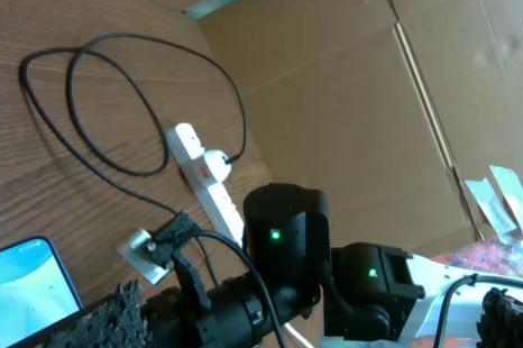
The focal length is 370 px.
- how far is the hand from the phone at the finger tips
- 28.2 cm.
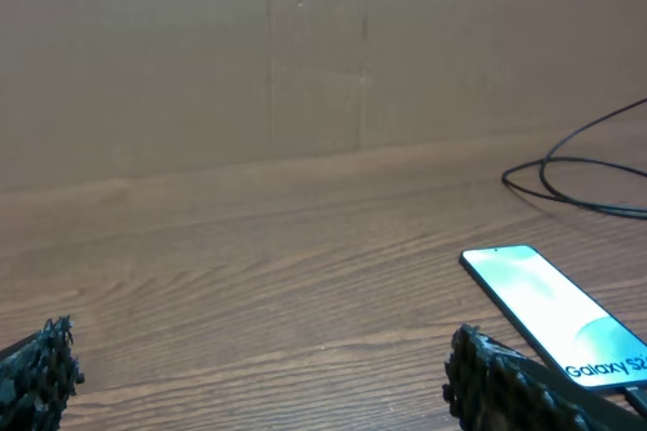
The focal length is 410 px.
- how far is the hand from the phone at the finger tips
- 32.1 cm.
